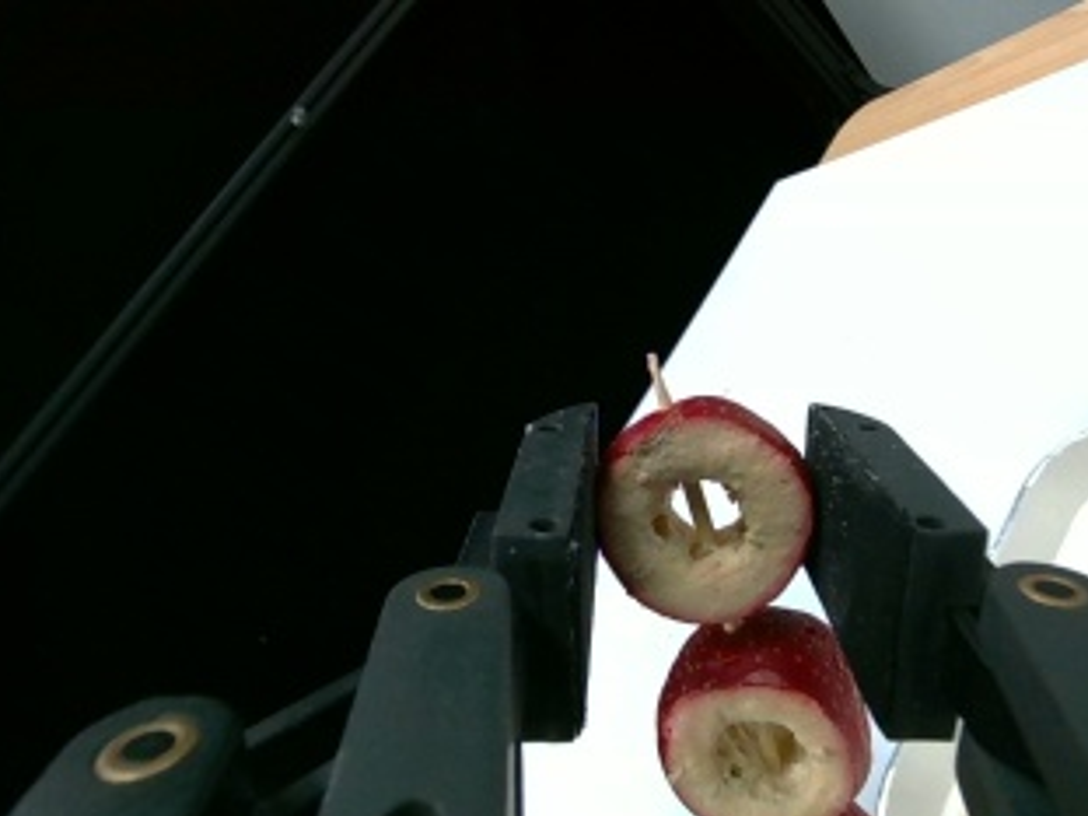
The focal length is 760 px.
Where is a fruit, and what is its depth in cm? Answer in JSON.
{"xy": [704, 569], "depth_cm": 8.1}
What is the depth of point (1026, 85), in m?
0.400
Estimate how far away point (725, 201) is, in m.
1.331
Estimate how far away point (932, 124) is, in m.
0.457
